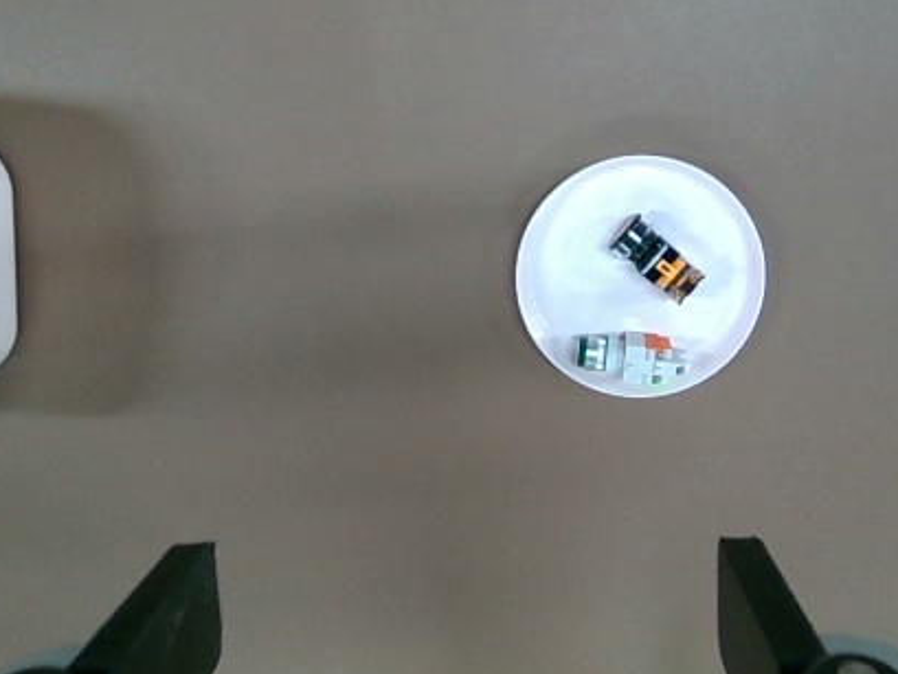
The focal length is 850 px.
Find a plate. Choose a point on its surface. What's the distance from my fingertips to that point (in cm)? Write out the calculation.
Where the fingertips would meet: pixel (467, 556), depth ~ 16.4 cm
Plate: pixel (578, 288), depth ~ 65.1 cm
Forward = object depth - fingertip depth = 65.1 - 16.4 = 48.7 cm
Right of the fingertips ~ 5.3 cm
Down from the fingertips ~ -2.8 cm
Distance = sqrt(forward**2 + right**2 + down**2) = sqrt(48.7**2 + 5.3**2 + (-2.8)**2) = 49.1 cm
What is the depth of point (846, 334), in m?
0.65
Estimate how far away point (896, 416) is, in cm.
65.6
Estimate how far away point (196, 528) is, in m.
0.71
